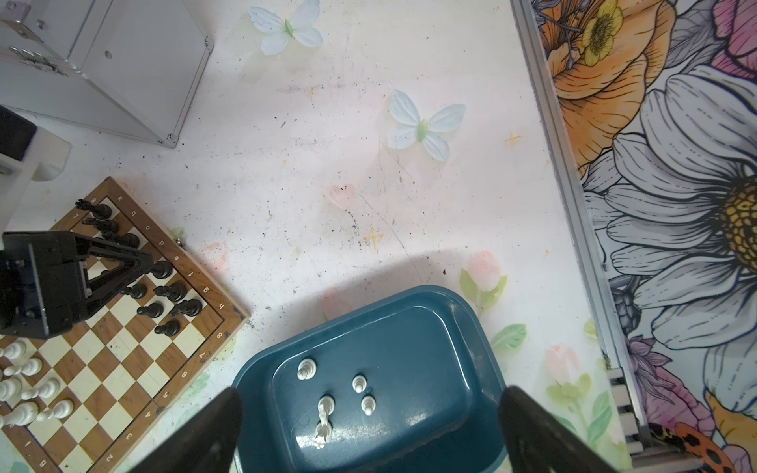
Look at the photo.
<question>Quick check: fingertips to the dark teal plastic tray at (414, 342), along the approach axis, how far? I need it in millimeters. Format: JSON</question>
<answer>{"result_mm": 168}</answer>
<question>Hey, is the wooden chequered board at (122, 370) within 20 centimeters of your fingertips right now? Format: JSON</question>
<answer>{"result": false}</answer>
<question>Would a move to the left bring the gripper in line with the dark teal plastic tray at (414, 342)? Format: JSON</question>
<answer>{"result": false}</answer>
